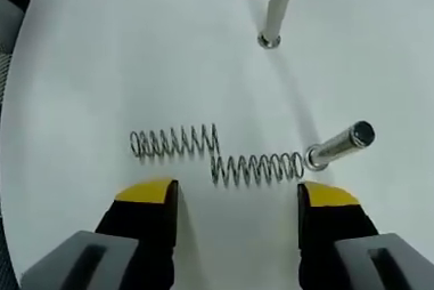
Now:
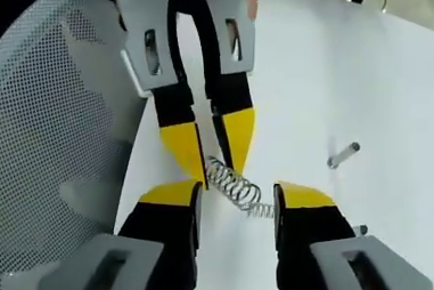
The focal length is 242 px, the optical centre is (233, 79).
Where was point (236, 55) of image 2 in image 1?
moved
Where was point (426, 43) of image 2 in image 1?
out of view
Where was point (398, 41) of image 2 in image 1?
out of view
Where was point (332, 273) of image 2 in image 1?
on the gripper
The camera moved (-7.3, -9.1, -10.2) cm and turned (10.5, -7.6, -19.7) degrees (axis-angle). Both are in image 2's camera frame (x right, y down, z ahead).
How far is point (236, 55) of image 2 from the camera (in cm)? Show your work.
Match in image 1: it moved, so can't triangulate
Estimated depth ≈ 14.6 cm
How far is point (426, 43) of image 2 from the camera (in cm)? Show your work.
Match in image 1: out of view, so can't triangulate
Estimated depth ≈ 48.4 cm
